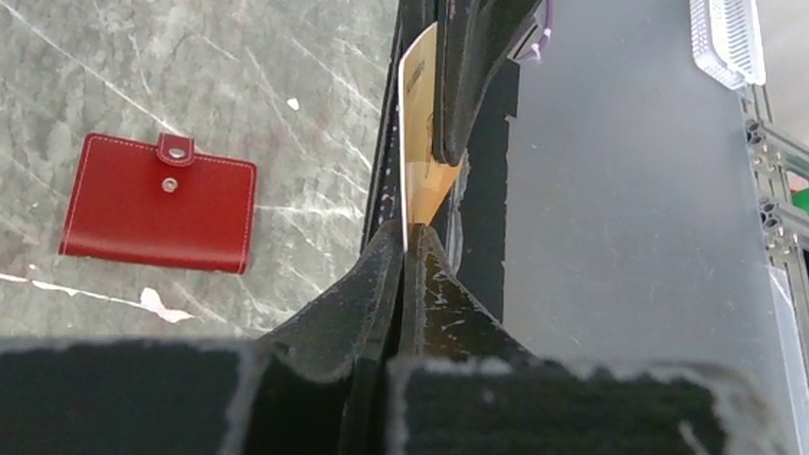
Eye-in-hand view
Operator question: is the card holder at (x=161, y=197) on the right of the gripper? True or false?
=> false
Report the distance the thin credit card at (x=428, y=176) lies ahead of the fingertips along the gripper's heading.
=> Estimated 0.5 inches.
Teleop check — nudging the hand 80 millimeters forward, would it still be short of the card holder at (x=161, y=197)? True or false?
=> true
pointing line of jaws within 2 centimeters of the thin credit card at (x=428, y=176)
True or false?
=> true
